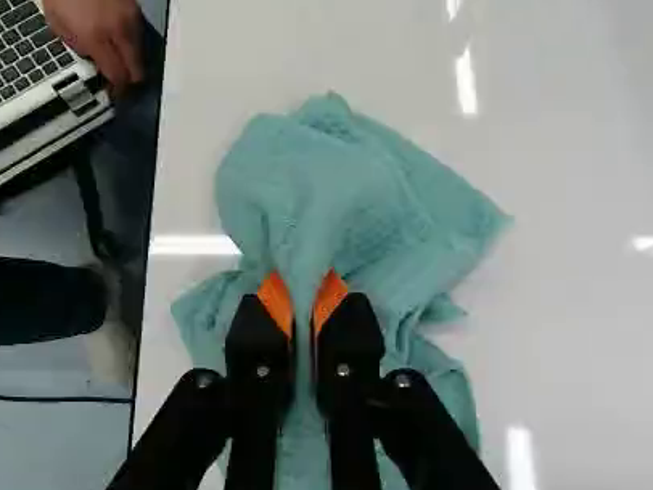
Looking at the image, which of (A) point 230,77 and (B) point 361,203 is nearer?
(B) point 361,203

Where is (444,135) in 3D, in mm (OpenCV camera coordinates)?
(77, -72, 252)

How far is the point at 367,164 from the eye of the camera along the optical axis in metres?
0.18

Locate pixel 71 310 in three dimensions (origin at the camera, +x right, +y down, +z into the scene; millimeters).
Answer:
(-474, 122, 687)

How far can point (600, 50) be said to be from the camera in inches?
10.78

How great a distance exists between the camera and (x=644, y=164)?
10.12 inches

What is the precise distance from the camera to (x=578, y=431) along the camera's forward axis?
0.724 feet

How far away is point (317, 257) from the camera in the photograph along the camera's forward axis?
0.15 m

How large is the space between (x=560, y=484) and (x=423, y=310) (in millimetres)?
112

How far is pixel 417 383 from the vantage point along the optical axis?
129 mm

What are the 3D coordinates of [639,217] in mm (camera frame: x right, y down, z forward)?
(193, -18, 249)

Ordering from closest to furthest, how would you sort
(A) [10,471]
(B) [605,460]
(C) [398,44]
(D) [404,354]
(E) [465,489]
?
(E) [465,489] < (D) [404,354] < (B) [605,460] < (C) [398,44] < (A) [10,471]

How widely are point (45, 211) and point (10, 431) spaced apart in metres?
0.54

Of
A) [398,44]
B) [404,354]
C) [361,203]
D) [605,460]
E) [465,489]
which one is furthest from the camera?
[398,44]

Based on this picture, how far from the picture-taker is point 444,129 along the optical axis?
253 millimetres

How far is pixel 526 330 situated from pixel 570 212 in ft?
0.26

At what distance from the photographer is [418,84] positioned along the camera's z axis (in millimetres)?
258

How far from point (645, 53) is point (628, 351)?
209 mm

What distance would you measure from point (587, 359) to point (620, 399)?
1.01 inches

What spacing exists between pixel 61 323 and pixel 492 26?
0.78 meters

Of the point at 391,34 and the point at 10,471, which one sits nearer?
the point at 391,34

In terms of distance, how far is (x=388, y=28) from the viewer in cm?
26.6

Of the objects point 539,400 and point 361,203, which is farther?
point 539,400
